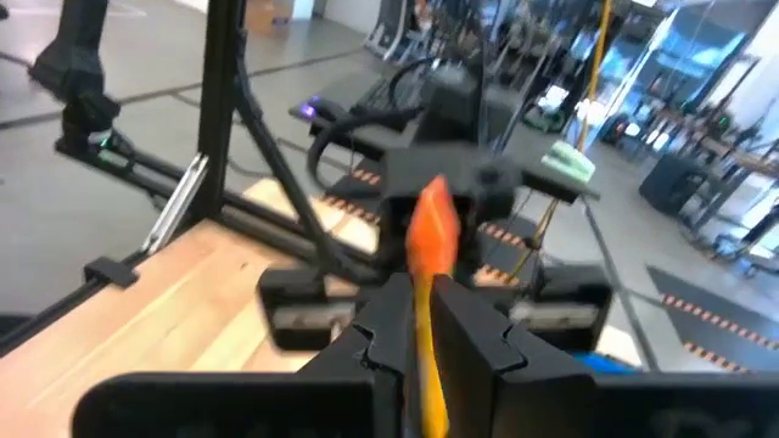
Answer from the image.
To be in line with the orange pencil located at <429, 237>, the fingertips should slide 0.5 cm to the right.
Measured along the approach axis, the fingertips are short of the orange pencil located at <429, 237> by 3.9 cm.
